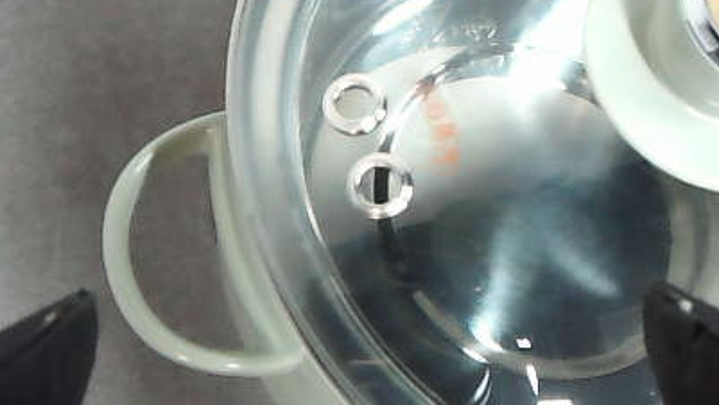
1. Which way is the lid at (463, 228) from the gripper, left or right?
right
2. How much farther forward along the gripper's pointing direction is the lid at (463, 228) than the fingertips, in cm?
18.1
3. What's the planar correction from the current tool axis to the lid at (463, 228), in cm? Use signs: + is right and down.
[3.7, 7.4]
